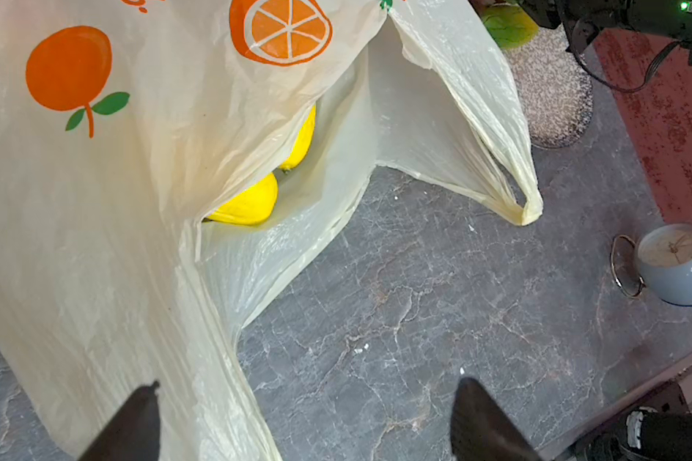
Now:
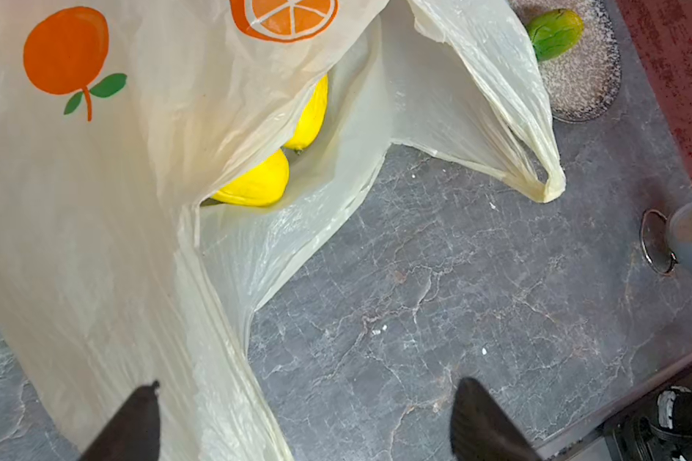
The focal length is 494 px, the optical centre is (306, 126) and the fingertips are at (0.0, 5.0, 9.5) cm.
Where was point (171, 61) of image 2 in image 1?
[173, 81]
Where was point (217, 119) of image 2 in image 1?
[217, 139]
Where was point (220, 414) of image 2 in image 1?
[217, 425]
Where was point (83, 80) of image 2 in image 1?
[86, 98]
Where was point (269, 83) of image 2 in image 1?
[267, 104]
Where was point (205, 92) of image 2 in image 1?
[206, 112]
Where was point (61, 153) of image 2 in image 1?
[63, 168]
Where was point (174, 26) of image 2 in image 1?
[176, 48]
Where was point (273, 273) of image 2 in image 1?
[260, 291]
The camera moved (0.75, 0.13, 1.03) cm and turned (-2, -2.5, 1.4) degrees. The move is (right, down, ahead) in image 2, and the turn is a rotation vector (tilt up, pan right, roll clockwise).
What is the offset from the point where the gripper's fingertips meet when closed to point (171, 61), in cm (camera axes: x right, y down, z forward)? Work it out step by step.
Same point in image 1: (173, 81)
Lens distortion: small
With the camera's turn undone = (173, 81) rotated by (2, 2.5, -1.4) degrees = (194, 67)
Parallax in x = 194 - 171 = 23 px
Pixels from centre = 194 - 306 = -112 px
Depth = (focal length * move right - pixels from centre * move ahead) / parallax = (494 * 0.75 - (-112) * 1.03) / 23 = (370.5 - (-115.36)) / 23 = 485.86 / 23 = 21.1 cm
Right of the camera ≈ -5.7 cm
Down from the camera ≈ -2.6 cm
Offset = (right, down, depth) - fingertips = (-5.7, -2.6, 21.1) - (0.0, 5.0, 9.5) = (-5.7, -7.6, 11.6) cm
Between the fingers? no
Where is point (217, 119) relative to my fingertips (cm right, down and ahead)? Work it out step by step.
Same point in image 1: (217, 139)
Lens distortion: small
With the camera's turn undone = (217, 139) rotated by (2, 2.5, -1.4) degrees = (239, 124)
Parallax in x = 239 - 217 = 22 px
Pixels from centre = 239 - 306 = -67 px
Depth = (focal length * move right - pixels from centre * move ahead) / parallax = (494 * 0.75 - (-67) * 1.03) / 22 = (370.5 - (-69.01)) / 22 = 439.51 / 22 = 20.0 cm
Right of the camera = (x - centre x) * depth / focal length = (217 - 306) * 20.0 / 494 = -3.6 cm
Down from the camera = (y - centre y) * depth / focal length = (119 - 126) * 20.0 / 494 = -0.3 cm
Offset = (right, down, depth) - fingertips = (-3.6, -0.3, 20.0) - (0.0, 5.0, 9.5) = (-3.6, -5.3, 10.5) cm
Between the fingers? no
